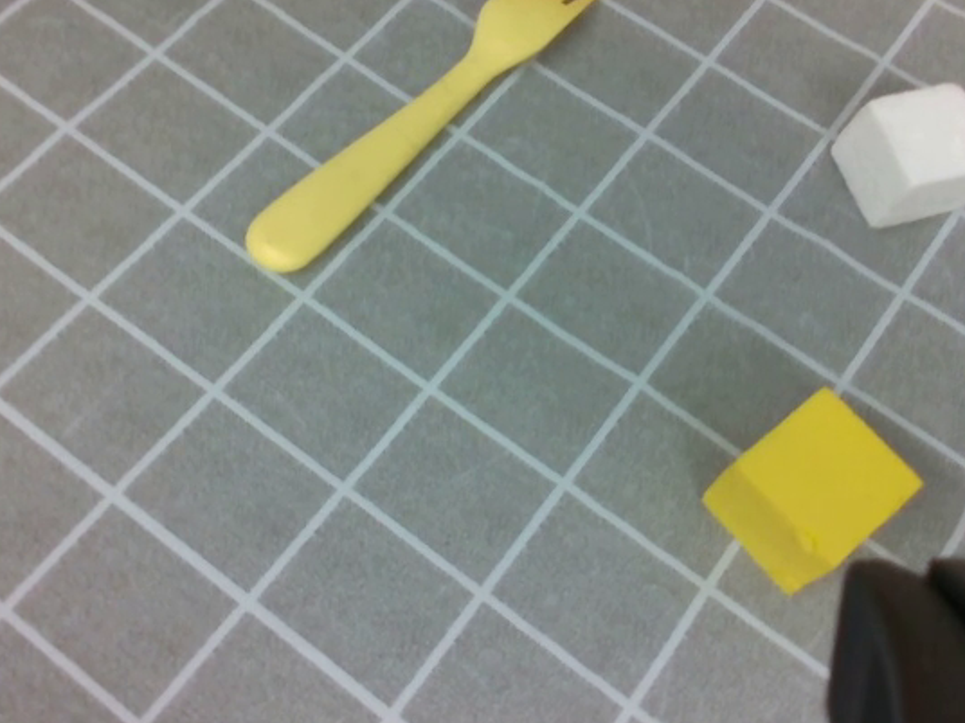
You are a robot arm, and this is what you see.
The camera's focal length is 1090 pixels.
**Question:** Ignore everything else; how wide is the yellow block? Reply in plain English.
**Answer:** The breadth of the yellow block is about 5.2 centimetres.

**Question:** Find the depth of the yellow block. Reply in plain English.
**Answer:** The yellow block sits 30.3 centimetres from the camera.

